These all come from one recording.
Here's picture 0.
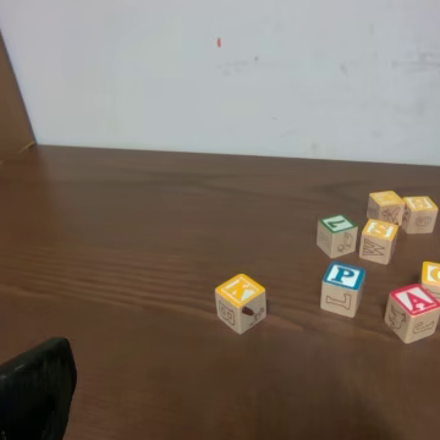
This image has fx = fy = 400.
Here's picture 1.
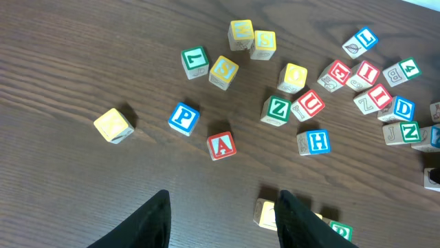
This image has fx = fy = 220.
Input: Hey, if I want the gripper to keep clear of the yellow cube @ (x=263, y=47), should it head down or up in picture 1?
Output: Down
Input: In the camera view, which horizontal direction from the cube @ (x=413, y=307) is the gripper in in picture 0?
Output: Left
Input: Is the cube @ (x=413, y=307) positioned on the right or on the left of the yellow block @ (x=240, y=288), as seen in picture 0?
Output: Right
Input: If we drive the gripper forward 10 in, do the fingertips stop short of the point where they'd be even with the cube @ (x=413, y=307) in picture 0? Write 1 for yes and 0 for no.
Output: 0
